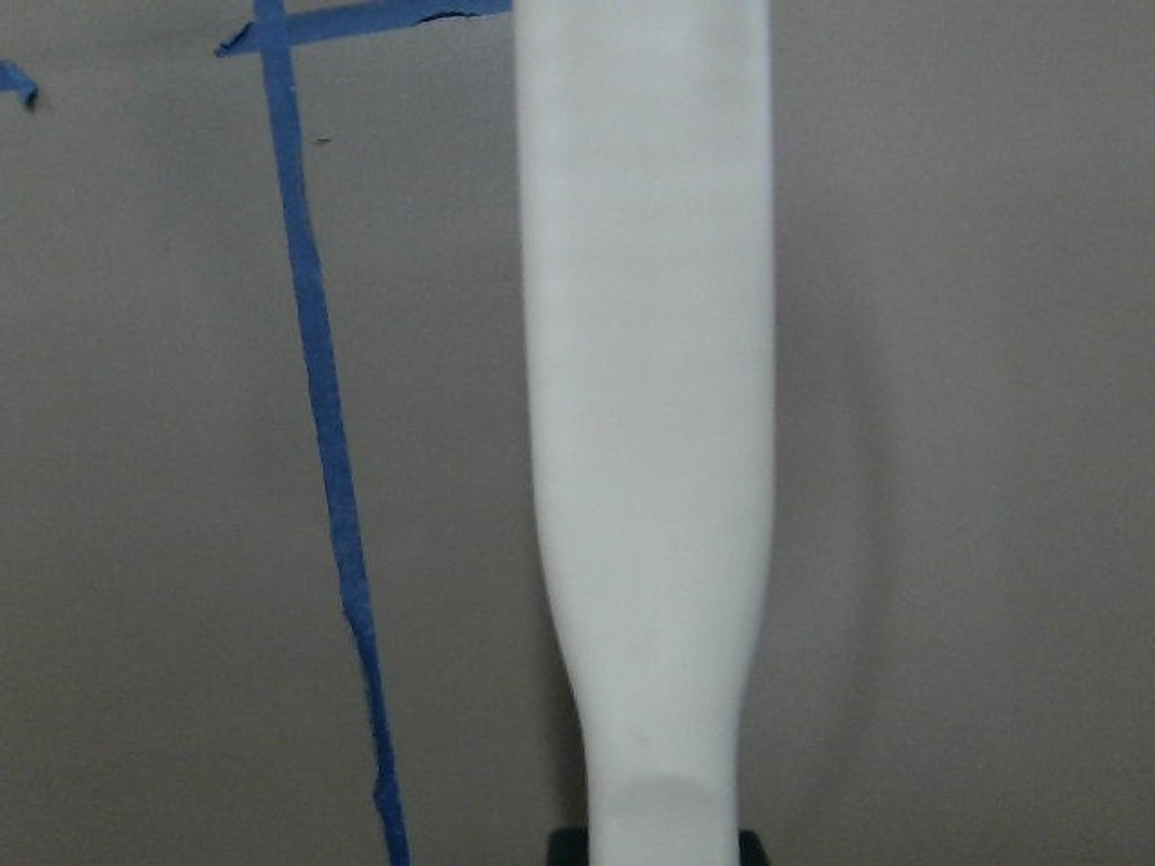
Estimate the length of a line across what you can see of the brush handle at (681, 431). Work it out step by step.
Real span ≈ 3.4 cm
Opposite edges: (534, 434), (772, 430)
Span in the image = √((772 - 534)² + (434 - 430)²) = 238 px
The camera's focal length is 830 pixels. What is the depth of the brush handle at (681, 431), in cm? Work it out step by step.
Depth = focal length × real span / span in the image = 830 × 3.4 / 238 = 11.9 cm
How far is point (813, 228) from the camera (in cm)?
27.9
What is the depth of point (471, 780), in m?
0.287
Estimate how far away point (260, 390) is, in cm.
28.2
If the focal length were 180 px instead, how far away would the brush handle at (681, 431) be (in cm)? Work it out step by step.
Depth = focal length × real span / span in the image = 180 × 3.4 / 238 = 2.6 cm
